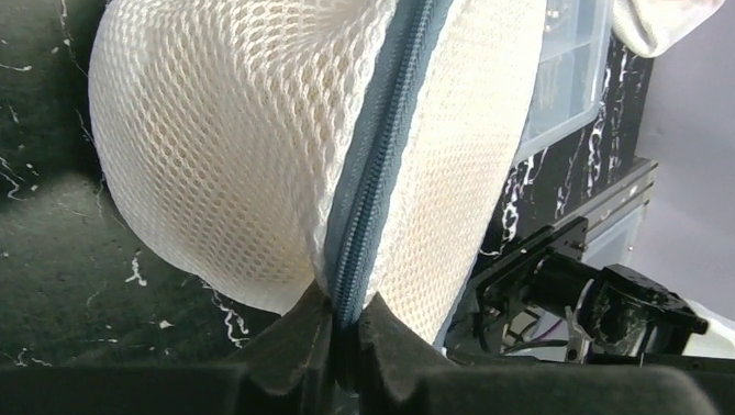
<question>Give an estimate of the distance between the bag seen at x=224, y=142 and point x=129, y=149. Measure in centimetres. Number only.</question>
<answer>4.6</answer>
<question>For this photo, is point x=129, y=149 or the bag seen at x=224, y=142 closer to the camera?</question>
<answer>bag seen at x=224, y=142</answer>
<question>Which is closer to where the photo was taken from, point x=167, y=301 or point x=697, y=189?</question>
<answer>point x=167, y=301</answer>
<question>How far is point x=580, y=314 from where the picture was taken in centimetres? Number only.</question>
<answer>45.8</answer>
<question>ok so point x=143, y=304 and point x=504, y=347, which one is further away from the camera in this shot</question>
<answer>point x=504, y=347</answer>
